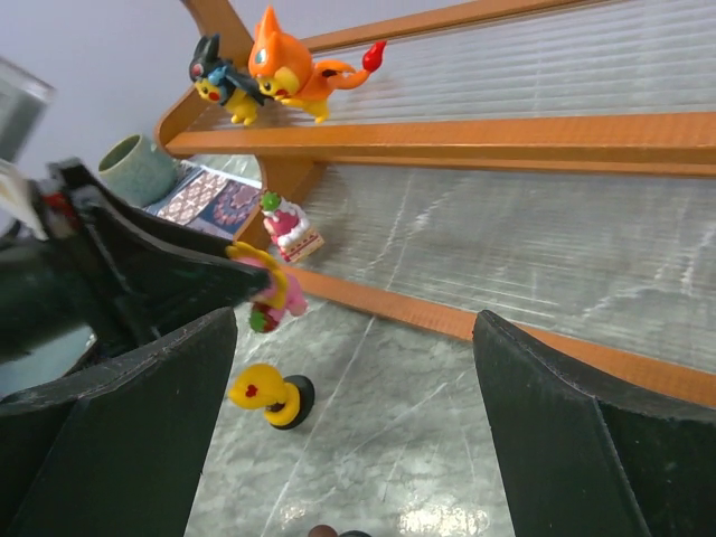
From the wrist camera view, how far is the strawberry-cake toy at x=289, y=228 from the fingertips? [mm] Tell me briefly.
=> About 278 millimeters straight-line.
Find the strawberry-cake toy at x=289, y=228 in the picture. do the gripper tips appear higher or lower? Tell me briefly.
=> The gripper tips are lower in the picture.
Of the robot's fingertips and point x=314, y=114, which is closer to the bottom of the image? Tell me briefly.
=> The robot's fingertips are nearer the bottom of the image than point x=314, y=114.
